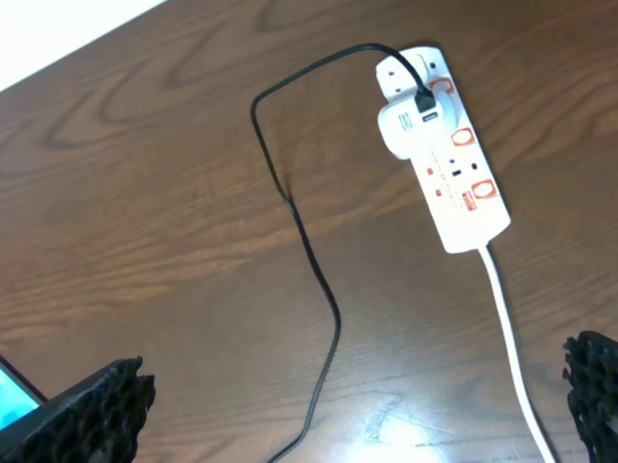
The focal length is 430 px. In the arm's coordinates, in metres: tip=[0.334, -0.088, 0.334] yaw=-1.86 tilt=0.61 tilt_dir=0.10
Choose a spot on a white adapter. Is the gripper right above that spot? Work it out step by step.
White adapter: at (429, 137)
Spot straight below the gripper: (429, 301)
Offset right in the picture ≈ 0.006 m
Offset up in the picture ≈ 0.147 m
Picture right, in the arm's axes = (cos(yaw), sin(yaw)) = (cos(-1.86), sin(-1.86)) = (-0.285, -0.958)
Picture up, in the arm's axes = (-sin(yaw), cos(yaw)) = (0.958, -0.285)
Move = offset right × picture right + offset up × picture up = 0.006 × (-0.285, -0.958) + 0.147 × (0.958, -0.285) = (0.139, -0.048) m
New position = tip + move = (0.334, -0.088) + (0.139, -0.048) = (0.473, -0.136) m
Length of the move = √(0.139² + (-0.048)²) = 0.147 m
Lined up (within 0.02 m)? 0.147 ≥ 0.02, so no
